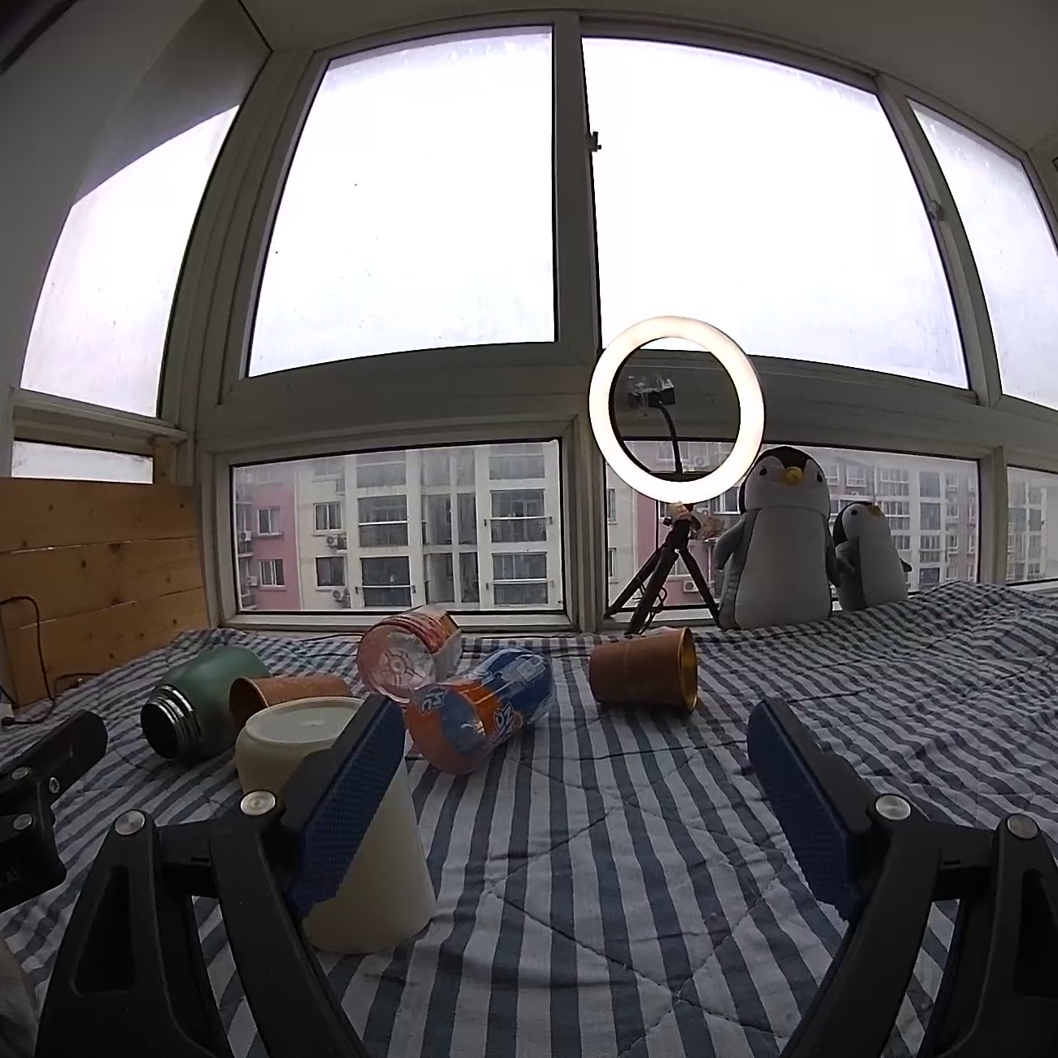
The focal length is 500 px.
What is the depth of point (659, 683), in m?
0.40
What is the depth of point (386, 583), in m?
0.82
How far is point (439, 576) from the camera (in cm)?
82.5
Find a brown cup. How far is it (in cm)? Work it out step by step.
Location: (650, 670)
Opposite edges: (642, 636), (642, 705)
Size in pixels = 705 - 636 = 69 px
Actual size ≈ 5.9 cm
Depth = focal length × actual size / size in pixels = 500 × 5.9 / 69 = 42.8 cm
